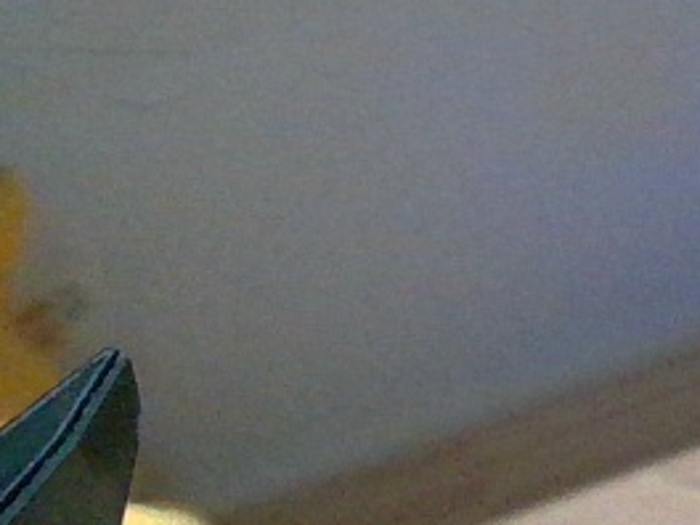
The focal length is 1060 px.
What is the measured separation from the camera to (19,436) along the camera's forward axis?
0.307ft

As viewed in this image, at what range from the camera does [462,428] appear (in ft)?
1.682

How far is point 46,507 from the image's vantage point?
8.9cm

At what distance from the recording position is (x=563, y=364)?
0.510m

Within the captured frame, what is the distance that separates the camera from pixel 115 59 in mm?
491
